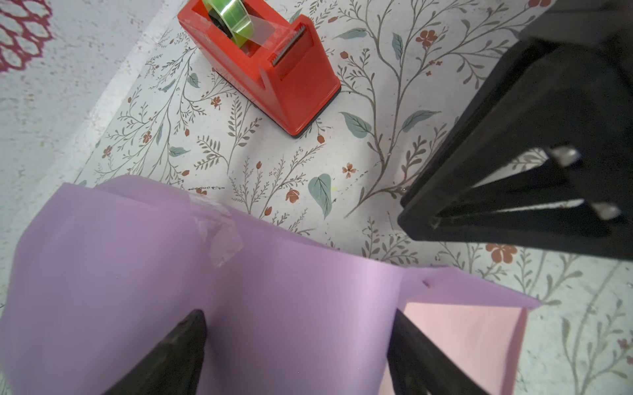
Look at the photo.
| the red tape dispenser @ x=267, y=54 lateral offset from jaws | left by 0.9 inches |
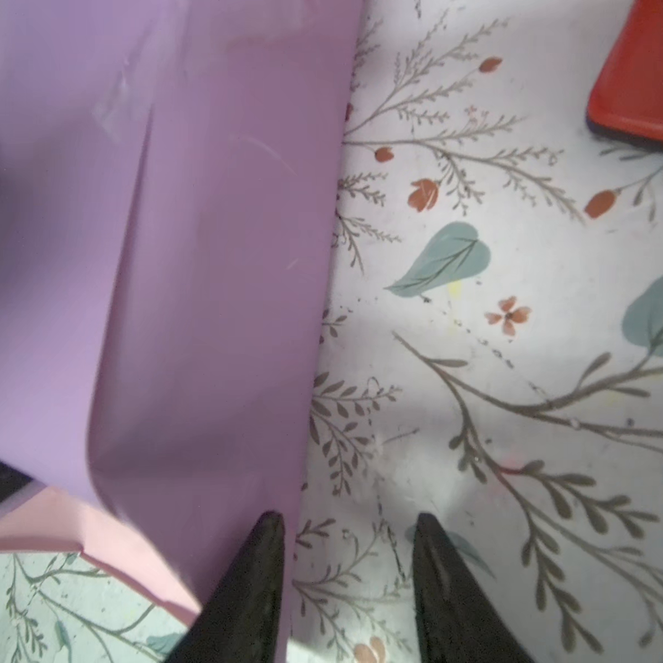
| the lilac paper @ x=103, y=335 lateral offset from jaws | left by 1.9 inches |
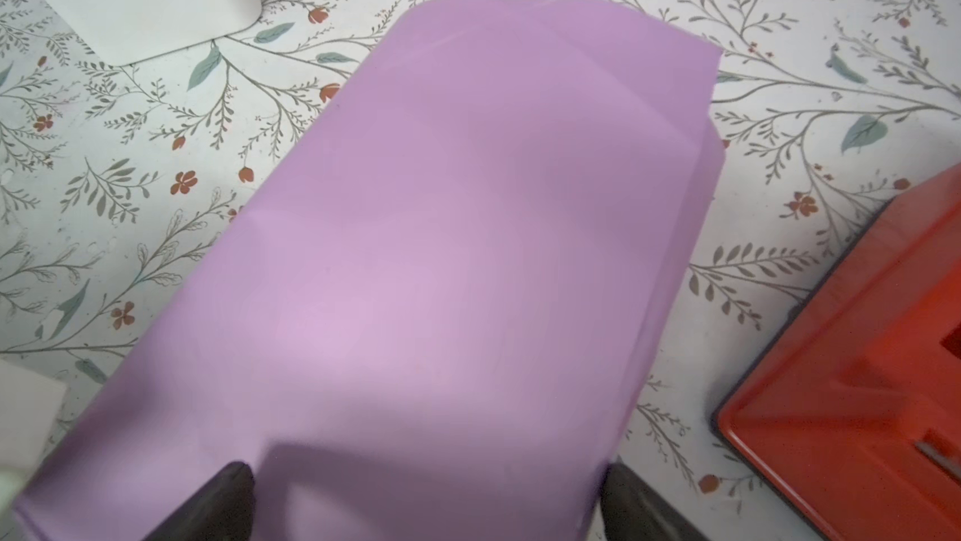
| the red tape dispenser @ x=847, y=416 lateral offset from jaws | right by 4.8 inches |
